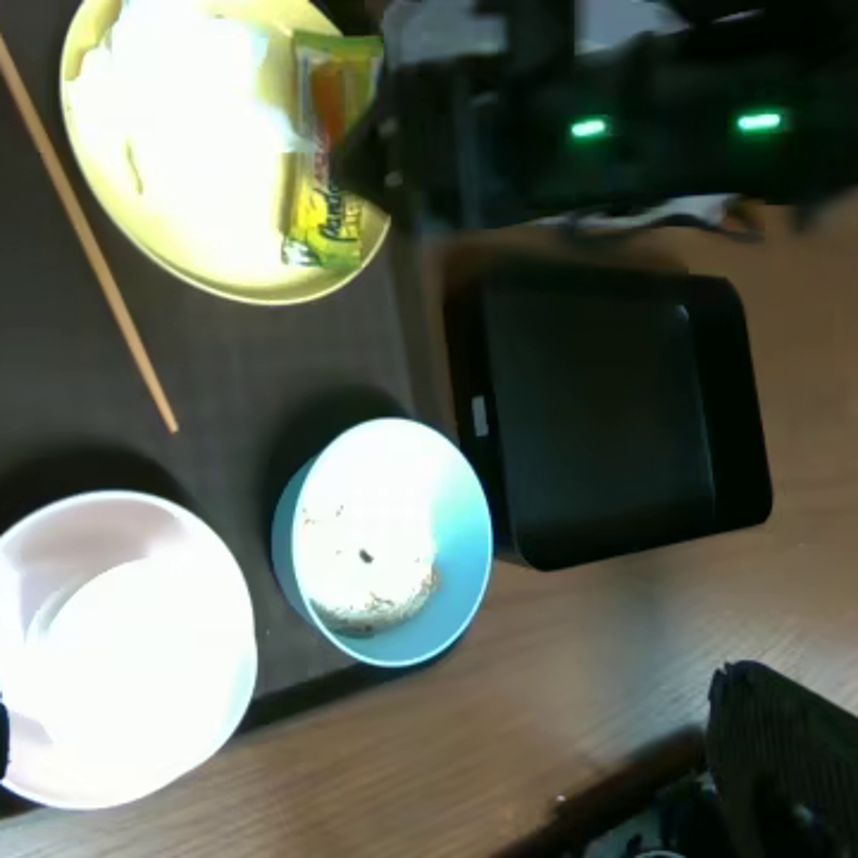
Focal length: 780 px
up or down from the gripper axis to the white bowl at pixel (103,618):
Down
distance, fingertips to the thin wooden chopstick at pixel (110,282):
30.9 cm
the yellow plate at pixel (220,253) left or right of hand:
Left
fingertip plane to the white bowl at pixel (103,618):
19.1 cm
